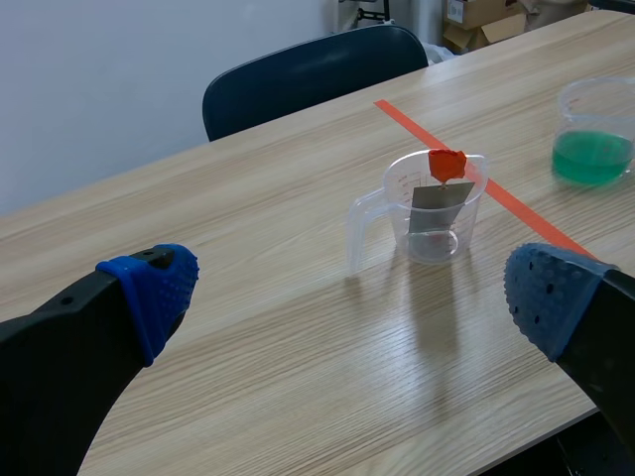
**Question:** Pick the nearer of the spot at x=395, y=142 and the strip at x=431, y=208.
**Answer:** strip at x=431, y=208

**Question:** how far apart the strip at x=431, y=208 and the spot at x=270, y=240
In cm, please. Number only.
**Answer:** 20.5

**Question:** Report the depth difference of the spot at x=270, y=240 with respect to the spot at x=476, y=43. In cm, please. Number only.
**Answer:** -187.2

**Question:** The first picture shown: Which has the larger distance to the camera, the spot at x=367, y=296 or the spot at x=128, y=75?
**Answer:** spot at x=128, y=75

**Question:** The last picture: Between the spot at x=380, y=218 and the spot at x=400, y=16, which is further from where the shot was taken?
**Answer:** spot at x=400, y=16

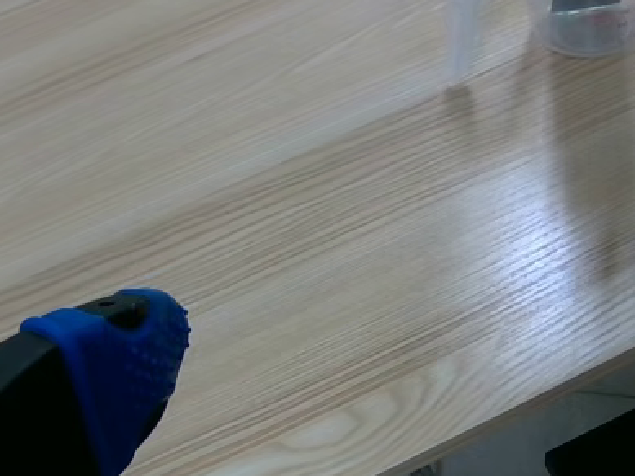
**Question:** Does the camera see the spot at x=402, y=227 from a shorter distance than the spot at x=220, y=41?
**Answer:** Yes

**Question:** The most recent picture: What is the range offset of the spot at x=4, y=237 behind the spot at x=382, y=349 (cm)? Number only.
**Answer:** 12.5

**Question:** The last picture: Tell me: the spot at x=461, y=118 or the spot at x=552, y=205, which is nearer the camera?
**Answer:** spot at x=552, y=205

